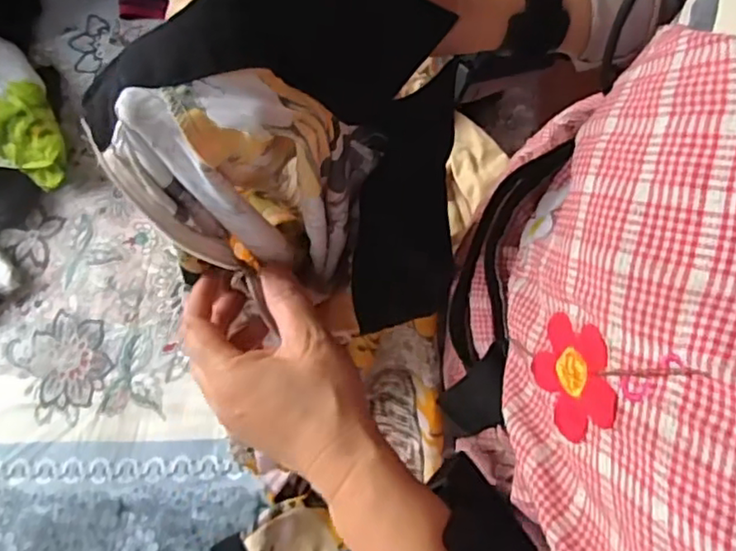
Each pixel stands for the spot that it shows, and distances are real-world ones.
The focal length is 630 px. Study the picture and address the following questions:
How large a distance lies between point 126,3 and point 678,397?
0.816m

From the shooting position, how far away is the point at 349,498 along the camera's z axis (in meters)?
0.340

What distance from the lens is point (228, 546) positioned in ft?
2.278

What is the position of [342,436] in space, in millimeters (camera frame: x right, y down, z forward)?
(-12, 79, 341)

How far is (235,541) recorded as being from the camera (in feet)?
2.277

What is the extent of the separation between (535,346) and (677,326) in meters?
0.072

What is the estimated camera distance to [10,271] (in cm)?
75.1

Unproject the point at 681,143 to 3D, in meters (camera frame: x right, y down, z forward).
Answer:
(0.108, -0.047, 0.207)

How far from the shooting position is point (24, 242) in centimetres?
76.0

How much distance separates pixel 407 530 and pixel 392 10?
25.1 cm

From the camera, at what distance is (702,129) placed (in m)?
0.202

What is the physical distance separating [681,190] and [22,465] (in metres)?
0.730

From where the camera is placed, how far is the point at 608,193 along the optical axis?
9.03 inches

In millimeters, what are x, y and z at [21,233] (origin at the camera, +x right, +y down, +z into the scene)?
(-411, -57, 761)

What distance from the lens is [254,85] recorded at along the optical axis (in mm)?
244

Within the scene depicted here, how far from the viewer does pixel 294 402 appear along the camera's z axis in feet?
1.145

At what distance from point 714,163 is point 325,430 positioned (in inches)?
9.00

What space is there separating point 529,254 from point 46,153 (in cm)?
64.5
